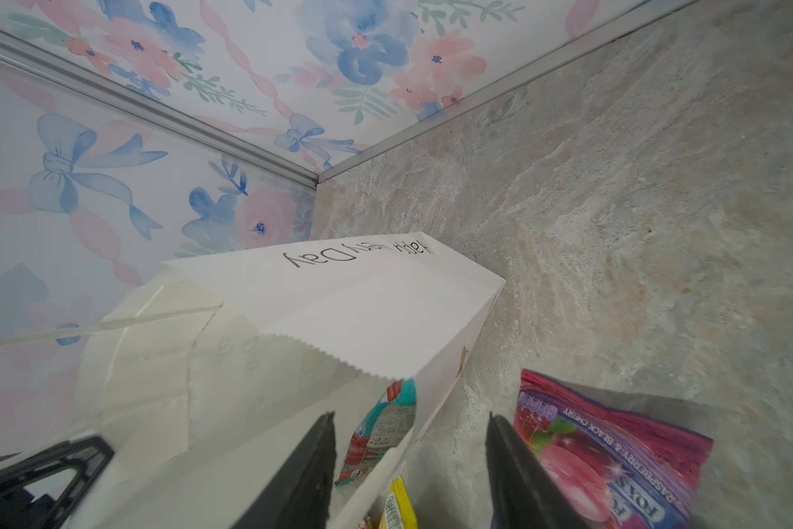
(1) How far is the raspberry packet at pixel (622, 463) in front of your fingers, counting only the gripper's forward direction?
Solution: ~66 millimetres
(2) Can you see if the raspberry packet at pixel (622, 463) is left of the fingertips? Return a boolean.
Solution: False
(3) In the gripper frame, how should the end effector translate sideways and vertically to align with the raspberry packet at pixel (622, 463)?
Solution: 141 millimetres right / 122 millimetres down
